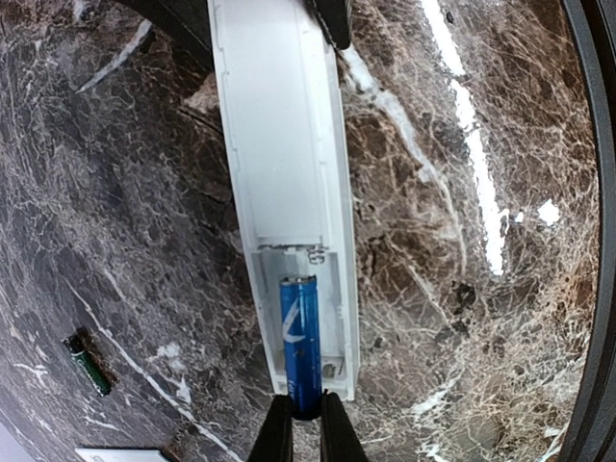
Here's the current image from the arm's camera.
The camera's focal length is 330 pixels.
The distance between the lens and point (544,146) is 8.6 centimeters.
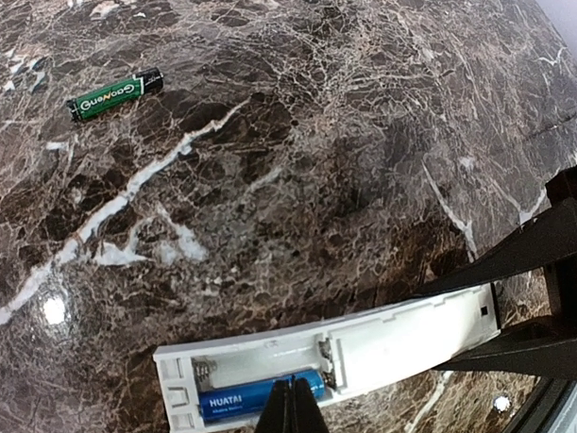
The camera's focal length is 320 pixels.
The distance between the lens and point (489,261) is 11.1 centimeters.
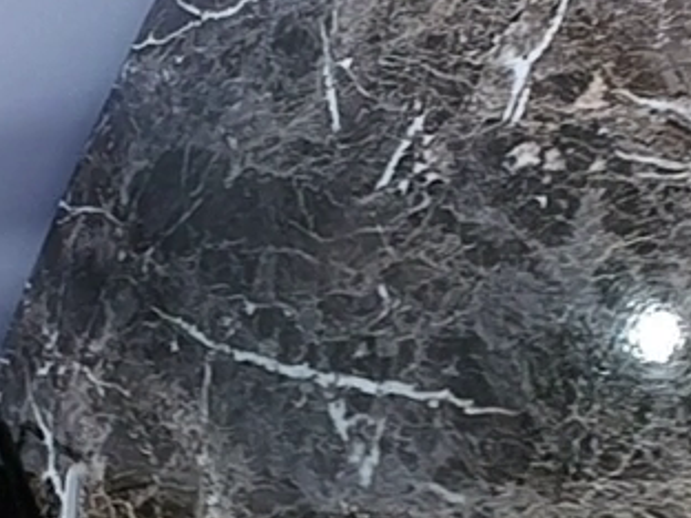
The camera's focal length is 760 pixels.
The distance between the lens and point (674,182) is 23.6 centimeters.
